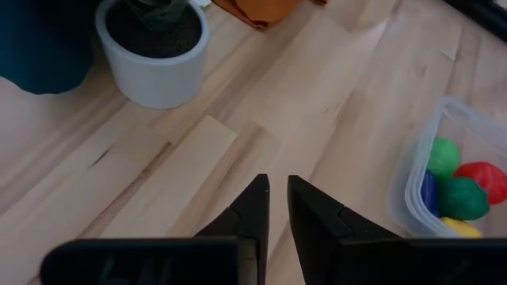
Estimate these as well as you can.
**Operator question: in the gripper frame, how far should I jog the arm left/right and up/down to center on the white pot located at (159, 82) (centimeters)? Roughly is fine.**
Left 10 centimeters; up 3 centimeters

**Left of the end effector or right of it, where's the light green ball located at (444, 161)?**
Right

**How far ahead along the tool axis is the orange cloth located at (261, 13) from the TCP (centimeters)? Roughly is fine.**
31 centimeters

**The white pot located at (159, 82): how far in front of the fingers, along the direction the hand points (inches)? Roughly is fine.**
5 inches

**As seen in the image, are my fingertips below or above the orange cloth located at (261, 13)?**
Below

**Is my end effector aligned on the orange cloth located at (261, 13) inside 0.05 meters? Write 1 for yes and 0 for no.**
0

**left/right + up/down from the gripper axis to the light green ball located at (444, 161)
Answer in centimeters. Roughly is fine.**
Right 21 centimeters; down 6 centimeters

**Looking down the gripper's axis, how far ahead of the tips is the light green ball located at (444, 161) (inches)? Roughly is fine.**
7 inches

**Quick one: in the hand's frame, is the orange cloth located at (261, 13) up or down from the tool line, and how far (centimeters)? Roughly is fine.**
Up 11 centimeters

